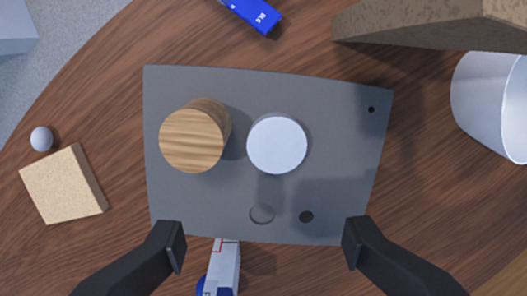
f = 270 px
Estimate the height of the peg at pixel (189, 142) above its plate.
4.3 cm
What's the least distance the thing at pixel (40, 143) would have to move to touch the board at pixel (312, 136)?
11.1 cm
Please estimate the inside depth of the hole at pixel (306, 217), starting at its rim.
1.2 cm
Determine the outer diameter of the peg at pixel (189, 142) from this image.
3.9 cm
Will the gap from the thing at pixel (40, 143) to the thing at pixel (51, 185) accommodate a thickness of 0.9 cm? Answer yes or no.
No
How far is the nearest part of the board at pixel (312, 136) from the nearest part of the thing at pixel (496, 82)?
6.9 cm
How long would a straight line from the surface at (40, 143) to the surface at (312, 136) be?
24.7 cm
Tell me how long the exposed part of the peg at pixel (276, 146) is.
1.5 cm
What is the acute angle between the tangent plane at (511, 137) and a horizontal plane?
86°
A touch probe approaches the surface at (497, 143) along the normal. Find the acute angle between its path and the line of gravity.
89°
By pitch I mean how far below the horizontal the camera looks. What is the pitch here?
71°
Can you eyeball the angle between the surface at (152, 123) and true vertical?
90°
